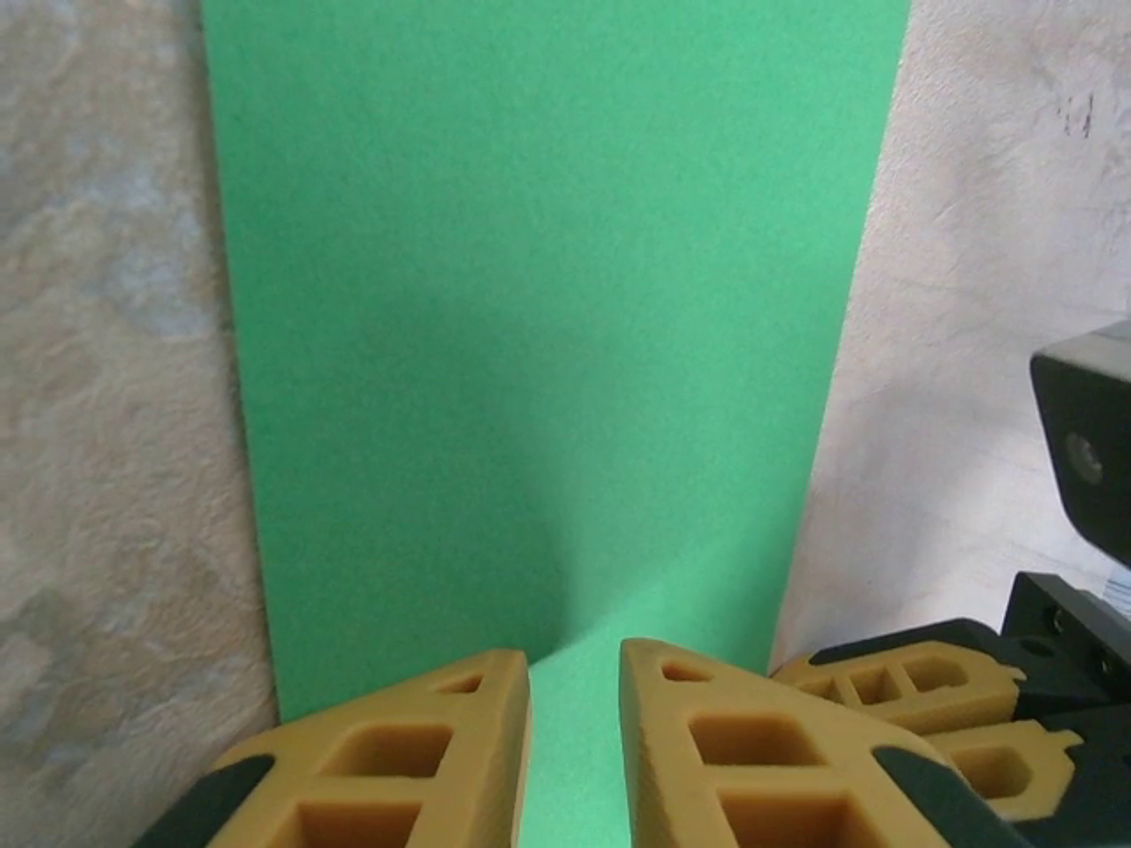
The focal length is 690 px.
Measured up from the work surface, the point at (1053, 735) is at five centimetres.
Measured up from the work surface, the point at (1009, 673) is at four centimetres.
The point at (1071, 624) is four centimetres above the work surface.
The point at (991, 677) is four centimetres above the work surface.
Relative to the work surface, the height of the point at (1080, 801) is five centimetres.
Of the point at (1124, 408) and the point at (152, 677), the point at (1124, 408) is higher.
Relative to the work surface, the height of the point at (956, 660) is three centimetres.
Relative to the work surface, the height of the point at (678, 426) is zero centimetres.
